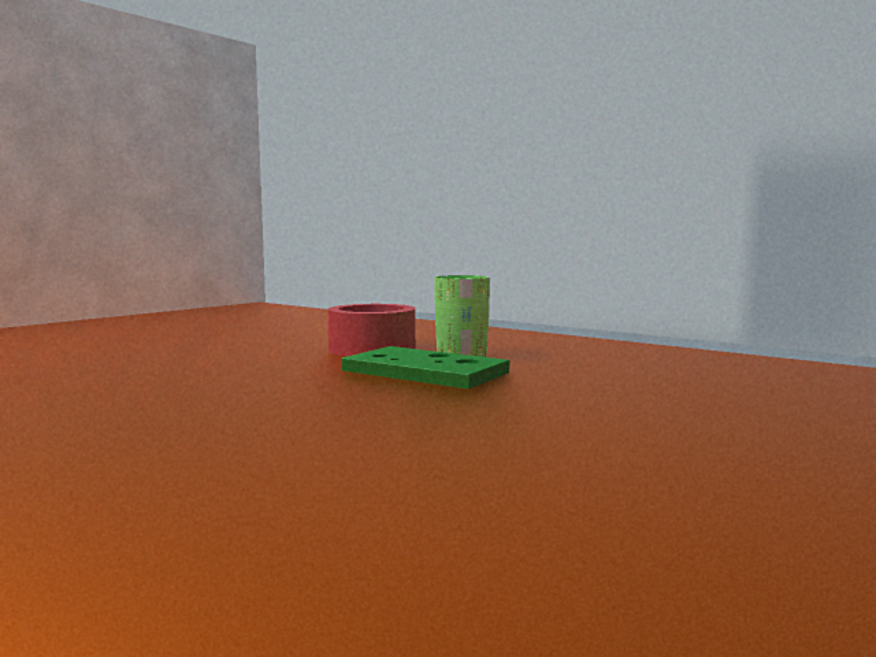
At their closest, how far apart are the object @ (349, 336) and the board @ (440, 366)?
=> 0.9 cm
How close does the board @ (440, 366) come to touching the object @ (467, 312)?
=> 2.4 cm
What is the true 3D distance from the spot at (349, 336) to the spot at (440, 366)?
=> 15.3 cm
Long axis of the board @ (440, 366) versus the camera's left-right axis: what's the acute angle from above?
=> 33 deg
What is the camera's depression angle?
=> 8 deg
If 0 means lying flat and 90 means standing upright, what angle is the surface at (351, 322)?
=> 90 deg
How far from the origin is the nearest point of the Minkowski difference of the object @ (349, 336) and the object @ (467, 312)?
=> 3.1 cm
